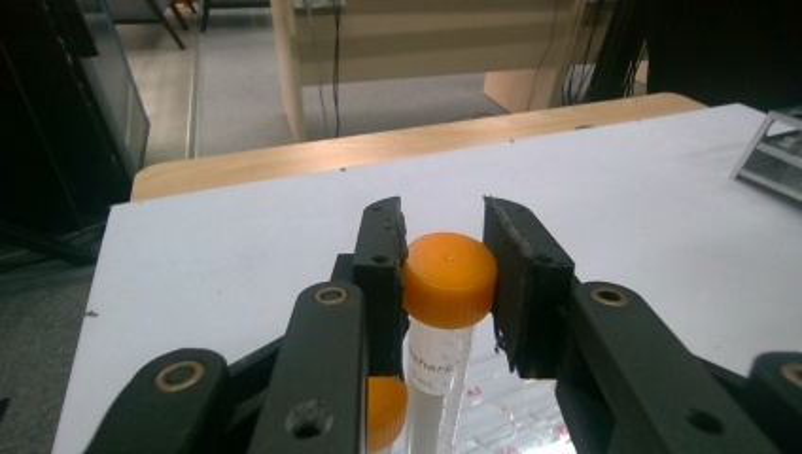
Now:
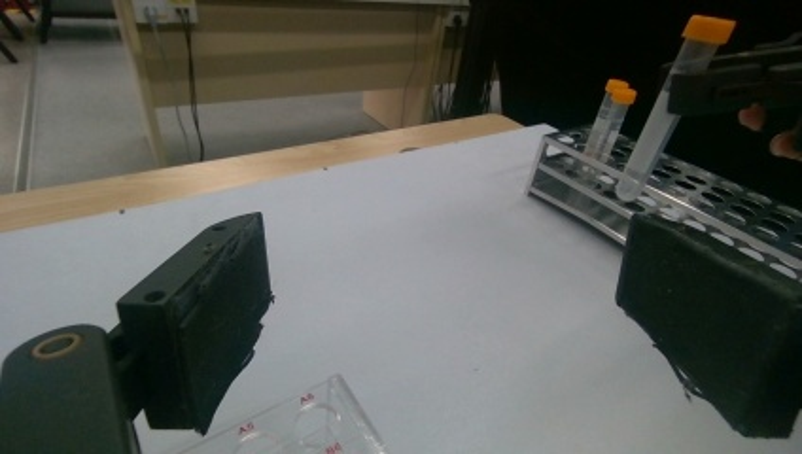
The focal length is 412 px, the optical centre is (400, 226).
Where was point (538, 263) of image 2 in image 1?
[763, 250]
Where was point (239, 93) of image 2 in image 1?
[375, 73]
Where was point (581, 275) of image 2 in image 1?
out of view
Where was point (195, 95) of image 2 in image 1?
[338, 75]
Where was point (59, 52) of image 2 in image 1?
[215, 39]
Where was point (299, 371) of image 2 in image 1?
hidden
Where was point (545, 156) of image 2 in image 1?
[766, 134]
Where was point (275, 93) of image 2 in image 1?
[407, 74]
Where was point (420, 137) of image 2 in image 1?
[593, 115]
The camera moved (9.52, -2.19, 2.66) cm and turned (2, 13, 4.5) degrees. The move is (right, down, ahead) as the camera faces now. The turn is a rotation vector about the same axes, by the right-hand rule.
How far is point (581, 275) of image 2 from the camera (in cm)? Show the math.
Same point in image 1: out of view, so can't triangulate
Depth ≈ 36.7 cm
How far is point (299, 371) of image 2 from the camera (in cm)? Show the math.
Same point in image 1: hidden, so can't triangulate
Depth ≈ 25.7 cm
